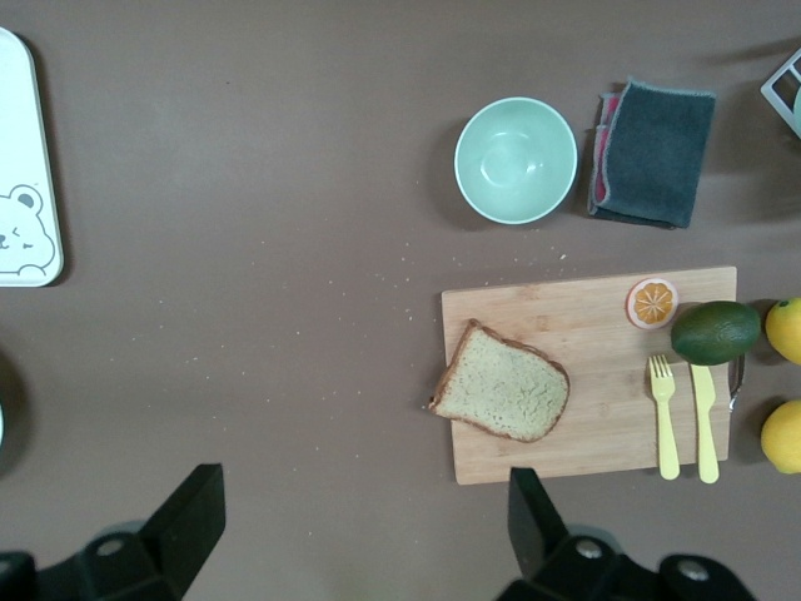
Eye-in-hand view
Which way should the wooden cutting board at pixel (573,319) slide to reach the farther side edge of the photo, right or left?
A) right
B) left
B) left
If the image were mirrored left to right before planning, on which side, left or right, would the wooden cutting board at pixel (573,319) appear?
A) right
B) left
B) left
